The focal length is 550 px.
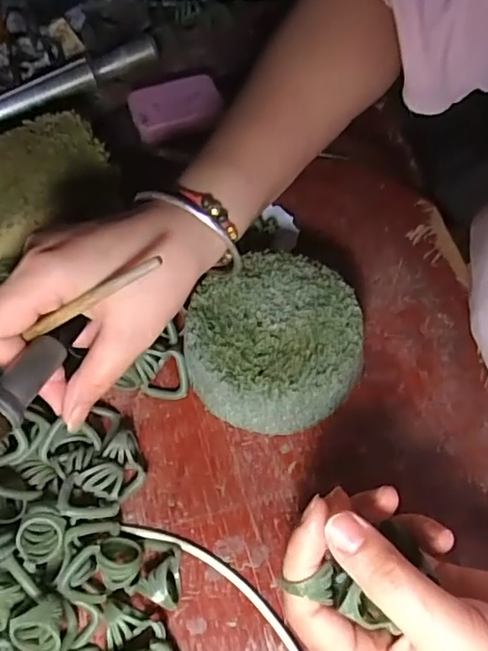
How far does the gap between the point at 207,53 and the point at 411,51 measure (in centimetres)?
25.1

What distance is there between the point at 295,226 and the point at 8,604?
0.298m

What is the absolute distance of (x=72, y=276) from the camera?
0.256 metres

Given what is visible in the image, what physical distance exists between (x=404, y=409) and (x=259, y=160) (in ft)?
0.555

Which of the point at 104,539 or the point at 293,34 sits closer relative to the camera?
the point at 104,539

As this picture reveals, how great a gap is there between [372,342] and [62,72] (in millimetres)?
337

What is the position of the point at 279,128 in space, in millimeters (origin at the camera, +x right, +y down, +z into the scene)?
(20, -109, 316)

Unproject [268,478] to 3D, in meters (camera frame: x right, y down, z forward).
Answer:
(0.014, 0.090, 0.312)

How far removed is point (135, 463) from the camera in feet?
1.003

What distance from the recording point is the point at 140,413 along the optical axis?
0.336m

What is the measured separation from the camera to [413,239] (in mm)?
402

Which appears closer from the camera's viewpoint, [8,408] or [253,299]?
[8,408]

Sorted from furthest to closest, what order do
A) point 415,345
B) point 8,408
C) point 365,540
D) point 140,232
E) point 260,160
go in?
point 415,345 → point 260,160 → point 140,232 → point 8,408 → point 365,540

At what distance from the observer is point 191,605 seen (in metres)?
0.278

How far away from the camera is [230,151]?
0.989 feet

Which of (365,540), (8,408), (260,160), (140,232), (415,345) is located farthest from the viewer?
(415,345)

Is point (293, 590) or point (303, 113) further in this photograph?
point (303, 113)

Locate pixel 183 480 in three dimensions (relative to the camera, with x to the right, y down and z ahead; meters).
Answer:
(-0.035, 0.091, 0.313)

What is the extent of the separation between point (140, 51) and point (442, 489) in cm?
41.9

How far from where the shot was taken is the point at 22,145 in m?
0.394

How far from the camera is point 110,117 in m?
0.477

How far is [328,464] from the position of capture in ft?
1.048

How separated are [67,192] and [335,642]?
31.0cm
